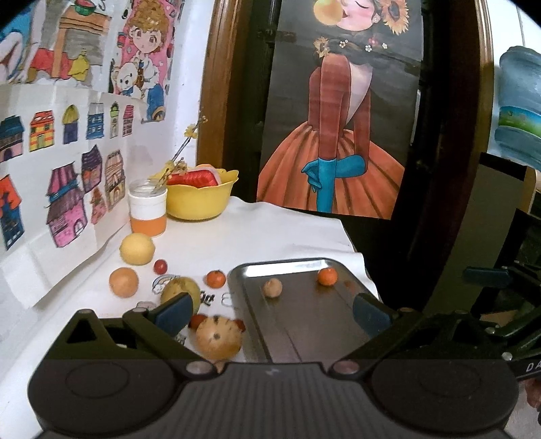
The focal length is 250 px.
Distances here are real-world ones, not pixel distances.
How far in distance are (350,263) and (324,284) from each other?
106 millimetres

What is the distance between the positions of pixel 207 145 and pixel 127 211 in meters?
0.320

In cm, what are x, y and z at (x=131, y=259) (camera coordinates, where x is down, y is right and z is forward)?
(4.2, -23.7, 37.1)

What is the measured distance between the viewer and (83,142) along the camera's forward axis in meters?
0.267

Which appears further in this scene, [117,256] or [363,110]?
[363,110]

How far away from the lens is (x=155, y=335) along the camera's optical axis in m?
0.075

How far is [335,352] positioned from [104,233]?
16.28 inches

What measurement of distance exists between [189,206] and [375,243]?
86.6cm

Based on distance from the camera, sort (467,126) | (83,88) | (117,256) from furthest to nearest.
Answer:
(467,126) → (117,256) → (83,88)

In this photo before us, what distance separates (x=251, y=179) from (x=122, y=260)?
2.089 ft

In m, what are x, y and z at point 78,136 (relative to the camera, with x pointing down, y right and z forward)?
(-0.138, -0.274, 0.253)

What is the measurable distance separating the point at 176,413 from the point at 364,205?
1.060 metres

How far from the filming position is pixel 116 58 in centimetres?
29.0

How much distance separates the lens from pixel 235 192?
38.06 inches

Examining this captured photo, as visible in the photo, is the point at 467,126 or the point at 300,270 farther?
the point at 467,126

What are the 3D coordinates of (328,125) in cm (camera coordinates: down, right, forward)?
(-40.7, 20.7, 85.9)

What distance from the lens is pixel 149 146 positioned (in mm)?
515

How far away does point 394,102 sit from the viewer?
815 mm

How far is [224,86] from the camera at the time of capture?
602mm

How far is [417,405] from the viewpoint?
0.037m

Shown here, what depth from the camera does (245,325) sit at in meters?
0.306

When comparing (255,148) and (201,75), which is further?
(255,148)

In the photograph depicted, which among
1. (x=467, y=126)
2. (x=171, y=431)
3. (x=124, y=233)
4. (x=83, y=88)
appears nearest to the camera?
(x=171, y=431)
